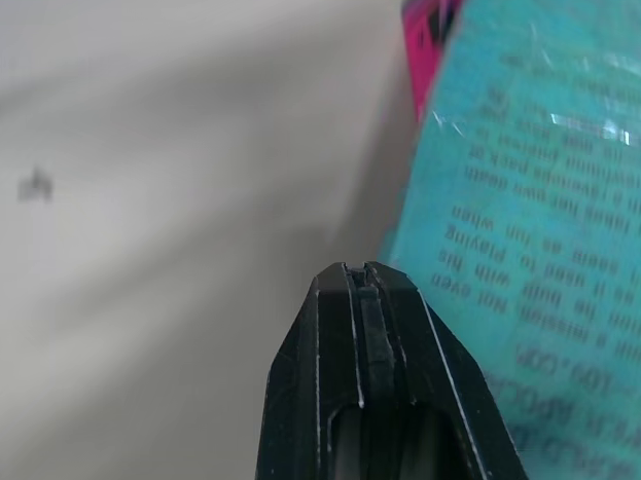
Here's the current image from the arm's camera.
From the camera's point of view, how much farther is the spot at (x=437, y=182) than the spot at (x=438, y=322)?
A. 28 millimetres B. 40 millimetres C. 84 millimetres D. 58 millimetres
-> A.
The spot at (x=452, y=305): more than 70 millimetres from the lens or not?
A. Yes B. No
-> A.
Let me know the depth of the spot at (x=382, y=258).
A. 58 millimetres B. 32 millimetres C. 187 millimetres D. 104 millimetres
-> D.
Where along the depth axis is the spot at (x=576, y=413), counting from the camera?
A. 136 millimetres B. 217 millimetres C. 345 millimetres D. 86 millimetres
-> D.
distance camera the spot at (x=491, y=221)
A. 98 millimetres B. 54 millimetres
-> A.
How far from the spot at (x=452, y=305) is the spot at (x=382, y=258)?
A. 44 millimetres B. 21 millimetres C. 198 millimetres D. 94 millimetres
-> B.
